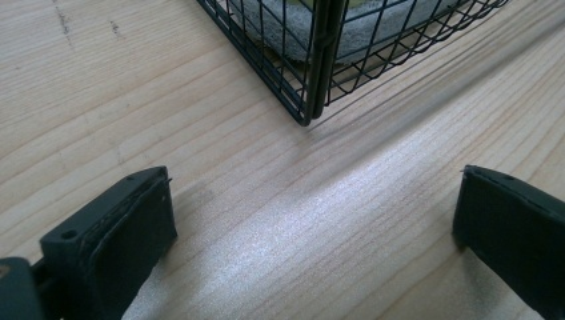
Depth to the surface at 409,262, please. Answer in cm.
9.6 cm from the camera.
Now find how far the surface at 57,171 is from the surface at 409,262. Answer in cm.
Just about 13.3 cm.
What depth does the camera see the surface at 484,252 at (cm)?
7.9 cm from the camera.
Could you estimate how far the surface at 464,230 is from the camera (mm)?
Maybe 88 mm.
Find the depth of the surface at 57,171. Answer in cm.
It's about 11.1 cm away.
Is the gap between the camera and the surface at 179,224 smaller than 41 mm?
no
